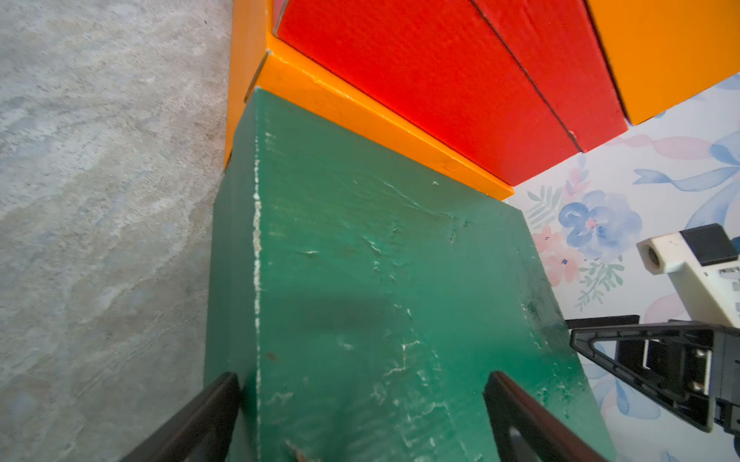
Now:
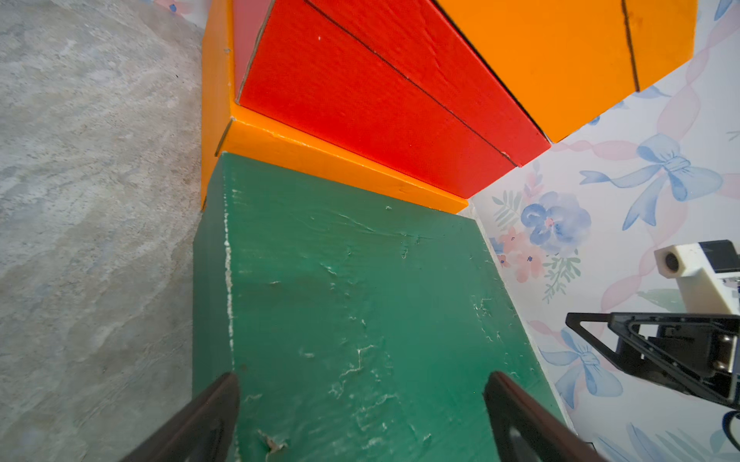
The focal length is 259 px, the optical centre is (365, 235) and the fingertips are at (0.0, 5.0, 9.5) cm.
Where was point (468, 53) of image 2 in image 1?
out of view
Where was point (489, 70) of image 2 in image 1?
[587, 13]
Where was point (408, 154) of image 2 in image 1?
[458, 125]
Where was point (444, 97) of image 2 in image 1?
[522, 47]
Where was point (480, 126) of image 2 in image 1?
[554, 93]
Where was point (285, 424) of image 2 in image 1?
[318, 434]
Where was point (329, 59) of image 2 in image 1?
out of view
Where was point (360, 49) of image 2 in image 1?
out of view
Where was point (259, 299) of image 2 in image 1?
[292, 271]
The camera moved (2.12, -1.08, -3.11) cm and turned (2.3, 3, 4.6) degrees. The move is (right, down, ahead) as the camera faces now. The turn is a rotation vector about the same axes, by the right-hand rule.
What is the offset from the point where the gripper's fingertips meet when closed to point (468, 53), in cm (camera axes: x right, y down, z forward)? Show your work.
Match in image 1: out of view, so can't triangulate
Estimated depth ≈ 18.5 cm
Right of the camera ≈ 7.4 cm
Down from the camera ≈ -12.2 cm
From the fingertips = (right, down, depth) - fingertips = (7.4, -12.2, 18.5) - (0.0, 5.0, 9.5) = (7.4, -17.2, 9.0) cm
Between the fingers? no
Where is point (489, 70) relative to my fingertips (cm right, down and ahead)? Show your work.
Match in image 1: (587, 13)
Lens distortion: small
Without the rotation = (587, 13) rotated by (-2.3, -3, -4.6) degrees = (541, 23)
Shift in x = 541 - 489 = 52 px
Pixels from centre = 541 - 365 = 176 px
Depth = (focal length × move right - pixels from centre × move ahead) / shift = (259 × 2.12 - 176 × (-3.11)) / 52 = (549.08 - (-547.36)) / 52 = 1096.44 / 52 = 21.1 cm
Right of the camera ≈ 10.2 cm
Down from the camera ≈ -12.6 cm
From the fingertips = (right, down, depth) - fingertips = (10.2, -12.6, 21.1) - (0.0, 5.0, 9.5) = (10.2, -17.6, 11.6) cm
Between the fingers? no
